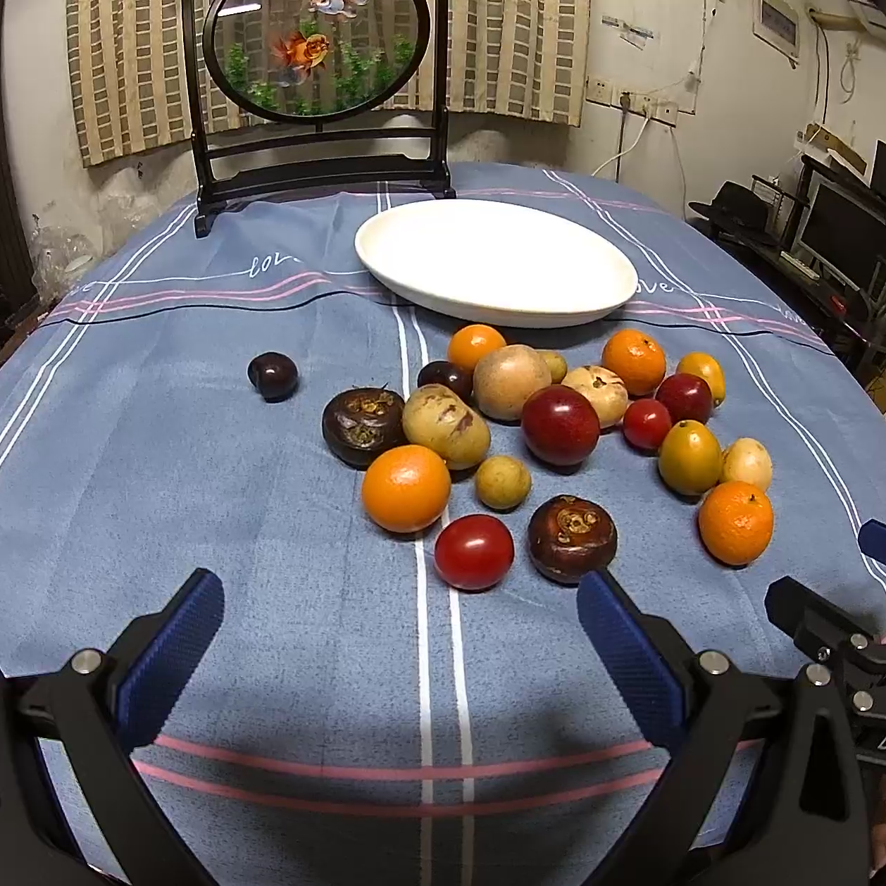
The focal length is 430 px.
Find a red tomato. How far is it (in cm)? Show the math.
Position in the image: (475, 551)
Edges: (434, 562), (513, 543)
Span in the image = √((513 − 434)² + (562 − 543)²) = 81 px
Physical span ≈ 3.2 cm
Depth = focal length × physical span / span in the image = 430 × 3.2 / 81 = 17.0 cm
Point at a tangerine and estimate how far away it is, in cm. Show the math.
Position in the image: (404, 491)
Edges: (361, 488), (449, 488)
Span in the image = 449 − 361 = 88 px
Physical span ≈ 3.7 cm
Depth = focal length × physical span / span in the image = 430 × 3.7 / 88 = 18.1 cm
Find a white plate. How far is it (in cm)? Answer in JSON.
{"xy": [490, 262], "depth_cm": 37.6}
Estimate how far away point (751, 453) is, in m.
0.18
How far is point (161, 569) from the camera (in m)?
0.18
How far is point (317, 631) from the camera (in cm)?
15.9
